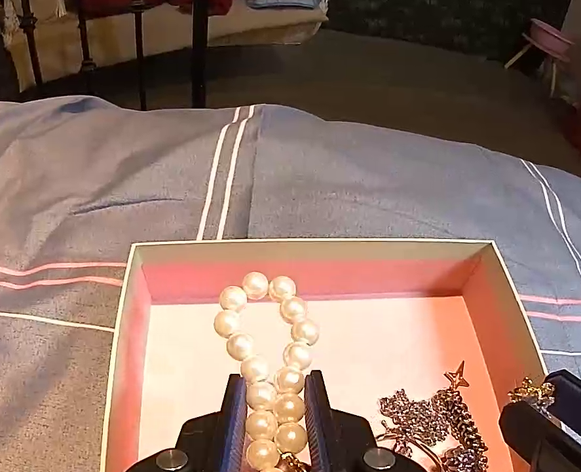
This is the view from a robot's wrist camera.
Which is closer to the camera if you compare the shallow pink-lined box located at 130,338 and the grey-blue cover located at 342,181? Tell me briefly. Going with the shallow pink-lined box.
I'm trying to figure out if the spot at 533,8 or the spot at 287,417 is closer to the camera. Which? Tell me briefly. The spot at 287,417 is nearer.
does the spot at 215,36 exceed 81 centimetres in distance from the camera Yes
Determine whether the spot at 449,421 is positioned at a distance of less than 40 centimetres from the camera. Yes
how far away is the spot at 562,64 from the camera in this shot
In centimetres, please. Tell me briefly. Approximately 219.9 centimetres.
Estimate the distance that separates the shallow pink-lined box located at 130,338 and the spot at 449,421. In centimetres, please. Tell me briefly. The distance is about 17.0 centimetres.
For this image, is the spot at 507,286 less than 30 centimetres away from the camera? Yes
Estimate the distance that separates the spot at 323,34 and the grey-blue cover located at 342,181. In centimetres, please. Tell me briefly. Approximately 211.2 centimetres.
